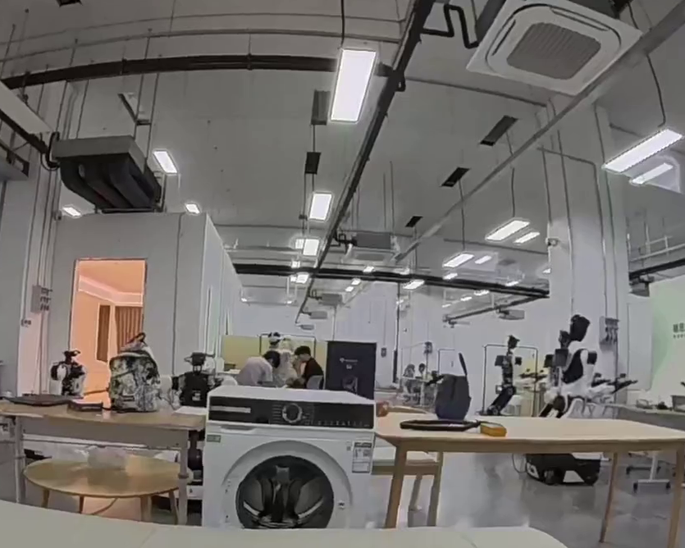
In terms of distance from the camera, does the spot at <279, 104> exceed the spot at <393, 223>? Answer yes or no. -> no
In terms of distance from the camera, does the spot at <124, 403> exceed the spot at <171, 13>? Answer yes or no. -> no
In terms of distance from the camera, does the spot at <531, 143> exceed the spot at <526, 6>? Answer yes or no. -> yes
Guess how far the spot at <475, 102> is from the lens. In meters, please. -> 7.48 metres
